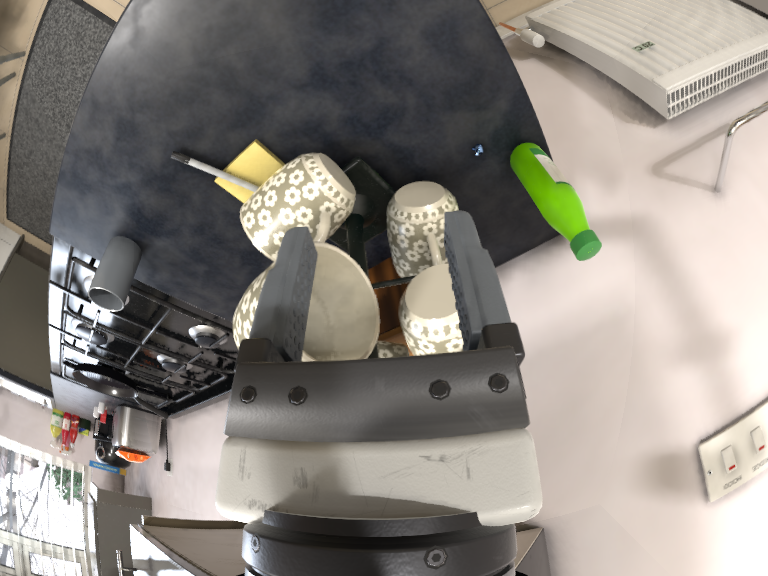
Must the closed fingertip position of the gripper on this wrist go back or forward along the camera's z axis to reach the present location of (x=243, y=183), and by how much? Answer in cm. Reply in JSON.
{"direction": "forward", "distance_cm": 18.6}

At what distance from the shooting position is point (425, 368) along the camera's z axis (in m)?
0.069

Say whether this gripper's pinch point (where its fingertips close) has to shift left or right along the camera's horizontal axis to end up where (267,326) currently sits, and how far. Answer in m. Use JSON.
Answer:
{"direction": "left", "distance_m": 0.033}

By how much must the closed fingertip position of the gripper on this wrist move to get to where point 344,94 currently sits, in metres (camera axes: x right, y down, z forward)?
(-0.035, -0.162, 0.136)

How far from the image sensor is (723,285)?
273mm

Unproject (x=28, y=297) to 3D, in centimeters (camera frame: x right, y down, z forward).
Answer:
(-217.6, 5.8, 107.3)

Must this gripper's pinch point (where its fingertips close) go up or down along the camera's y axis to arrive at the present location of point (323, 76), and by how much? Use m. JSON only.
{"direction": "up", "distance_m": 0.172}

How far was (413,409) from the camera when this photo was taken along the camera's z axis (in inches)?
2.48

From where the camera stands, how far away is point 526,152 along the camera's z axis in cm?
31.4

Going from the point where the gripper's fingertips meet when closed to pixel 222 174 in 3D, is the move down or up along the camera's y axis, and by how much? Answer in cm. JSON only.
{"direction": "up", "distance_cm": 10.0}

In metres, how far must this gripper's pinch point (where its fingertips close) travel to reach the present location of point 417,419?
0.084

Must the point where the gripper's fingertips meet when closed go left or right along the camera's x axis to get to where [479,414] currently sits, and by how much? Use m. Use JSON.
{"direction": "right", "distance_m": 0.022}

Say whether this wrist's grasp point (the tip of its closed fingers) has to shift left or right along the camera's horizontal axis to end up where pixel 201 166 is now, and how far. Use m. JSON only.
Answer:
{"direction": "left", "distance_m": 0.191}

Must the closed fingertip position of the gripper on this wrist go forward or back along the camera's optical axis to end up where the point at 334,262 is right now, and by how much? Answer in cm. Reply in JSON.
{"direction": "forward", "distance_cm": 10.1}

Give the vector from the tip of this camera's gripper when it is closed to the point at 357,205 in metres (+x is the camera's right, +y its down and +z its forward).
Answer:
(-0.028, -0.073, 0.231)

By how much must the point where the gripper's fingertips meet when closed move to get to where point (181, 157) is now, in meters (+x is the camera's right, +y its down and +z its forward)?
(-0.209, -0.114, 0.140)

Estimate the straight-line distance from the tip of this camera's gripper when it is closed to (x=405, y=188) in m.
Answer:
0.219

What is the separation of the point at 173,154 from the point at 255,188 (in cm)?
10.2
